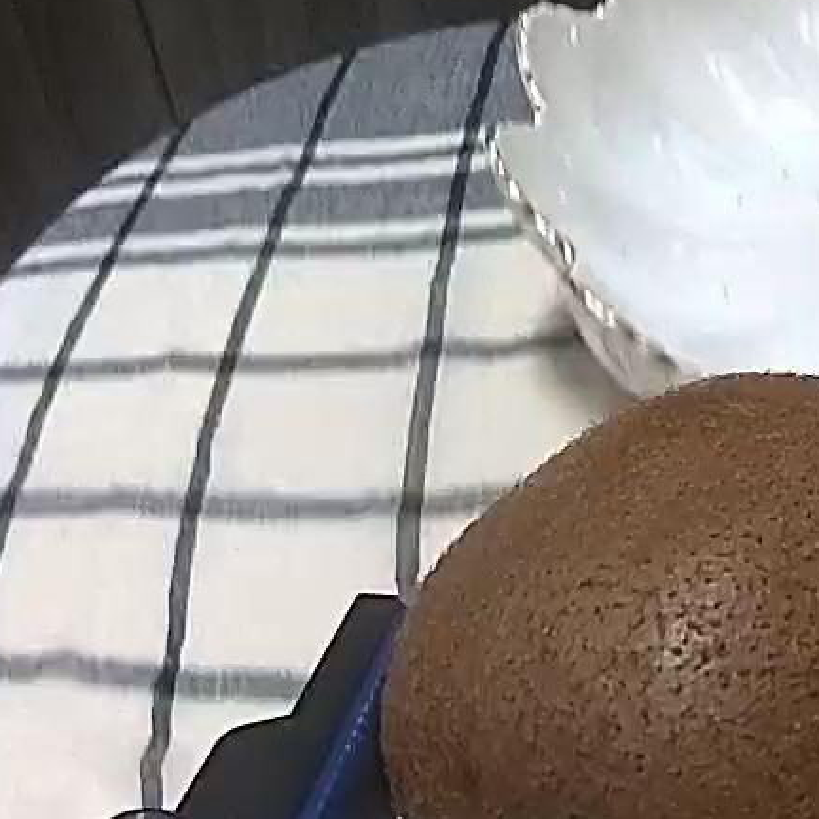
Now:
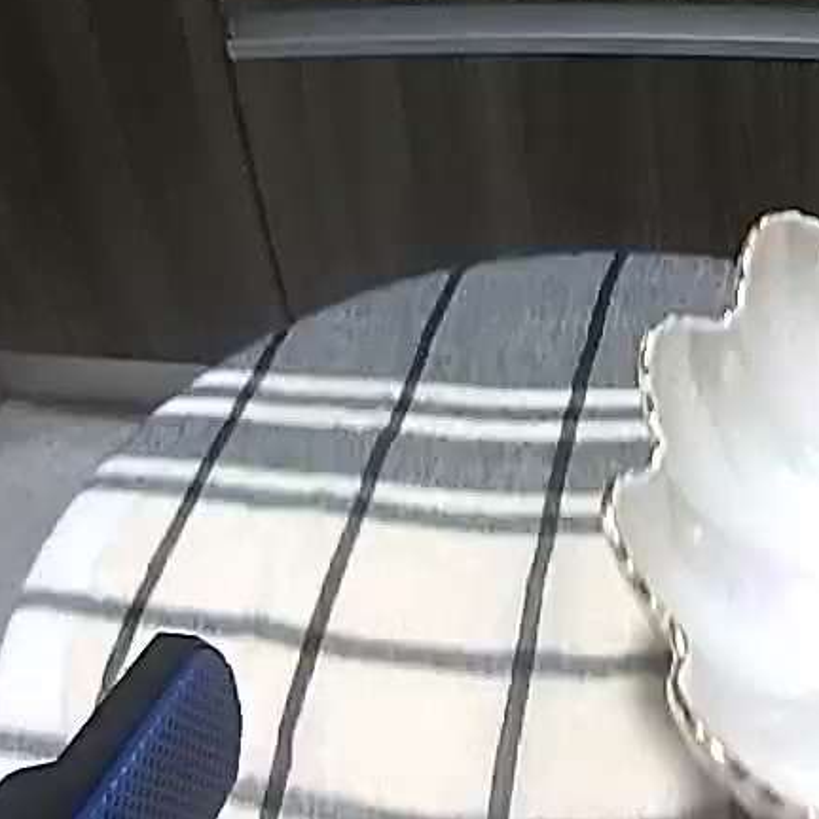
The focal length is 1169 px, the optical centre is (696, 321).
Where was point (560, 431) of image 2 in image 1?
[455, 164]
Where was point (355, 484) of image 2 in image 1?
[262, 231]
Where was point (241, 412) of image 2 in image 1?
[150, 193]
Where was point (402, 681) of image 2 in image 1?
[316, 385]
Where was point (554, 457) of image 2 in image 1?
[451, 185]
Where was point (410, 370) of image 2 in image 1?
[309, 135]
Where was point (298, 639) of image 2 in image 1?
[214, 365]
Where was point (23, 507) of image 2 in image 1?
out of view
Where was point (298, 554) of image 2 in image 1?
[210, 296]
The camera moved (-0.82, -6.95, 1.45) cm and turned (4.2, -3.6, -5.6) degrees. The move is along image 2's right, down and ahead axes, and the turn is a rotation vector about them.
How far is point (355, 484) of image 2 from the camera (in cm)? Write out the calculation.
Match in image 1: (262, 231)
Lens distortion: too large to triangulate
Estimated depth ≈ 37.2 cm
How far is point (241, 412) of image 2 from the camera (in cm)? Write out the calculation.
Match in image 1: (150, 193)
Lens distortion: too large to triangulate
Estimated depth ≈ 40.0 cm
